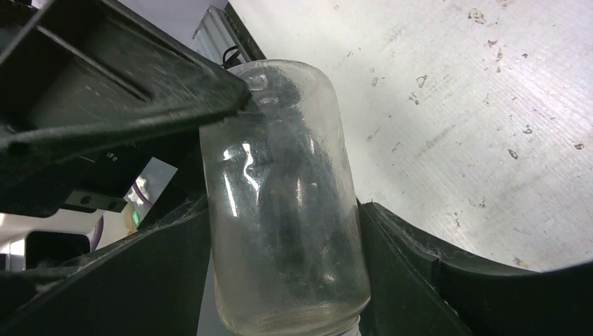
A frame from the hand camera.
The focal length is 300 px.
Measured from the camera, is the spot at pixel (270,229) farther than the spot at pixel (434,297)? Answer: Yes
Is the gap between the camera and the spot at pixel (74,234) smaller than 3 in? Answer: No
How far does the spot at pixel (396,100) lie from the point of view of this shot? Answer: Approx. 14.2 in
